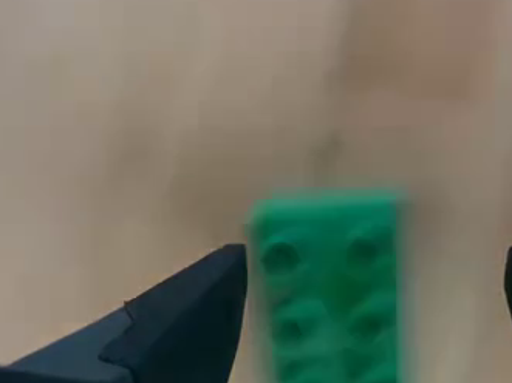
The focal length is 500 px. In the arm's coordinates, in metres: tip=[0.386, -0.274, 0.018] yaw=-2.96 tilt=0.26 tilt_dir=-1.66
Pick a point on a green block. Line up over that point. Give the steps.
Green block: pixel (330, 320)
Going straight down, the gripper lands at: (367, 263)
Gap right in the image ~ -0.009 m
Gap up in the image ~ -0.014 m
Image right, in the arm's axes = (cos(yaw), sin(yaw)) = (cos(-2.96), sin(-2.96)) = (-0.984, -0.181)
Image up, in the arm's axes = (-sin(yaw), cos(yaw)) = (0.181, -0.984)
Move = gap right * image right + gap up * image up = -0.009 * (-0.984, -0.181) + (-0.014) * (0.181, -0.984) = (0.006, 0.015) m
Target = tip + move = (0.386, -0.274) + (0.006, 0.015) = (0.392, -0.259) m
Length of the move = sqrt(0.006**2 + 0.015**2) = 0.016 m
Lined up before moving (within 0.02 m)? 0.016 < 0.02, so yes
